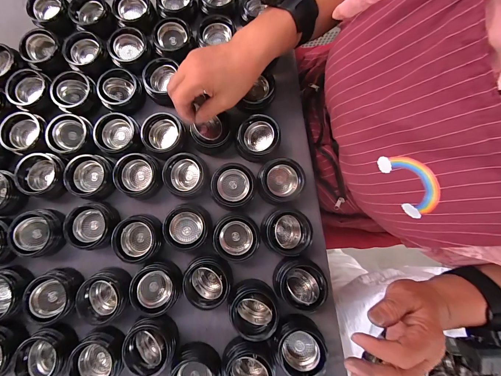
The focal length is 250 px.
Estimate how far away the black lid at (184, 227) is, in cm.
34.1
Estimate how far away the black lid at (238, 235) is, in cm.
33.8
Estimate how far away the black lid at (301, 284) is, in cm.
32.5
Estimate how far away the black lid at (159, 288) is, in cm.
32.7
